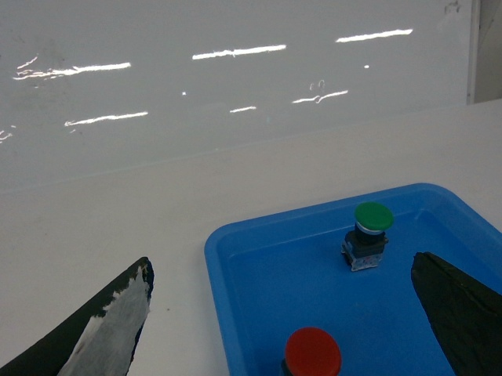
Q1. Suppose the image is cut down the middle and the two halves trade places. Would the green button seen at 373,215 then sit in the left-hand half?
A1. yes

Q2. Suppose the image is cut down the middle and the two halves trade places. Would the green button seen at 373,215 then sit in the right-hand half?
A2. no

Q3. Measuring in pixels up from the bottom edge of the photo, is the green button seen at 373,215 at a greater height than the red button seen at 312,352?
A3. yes

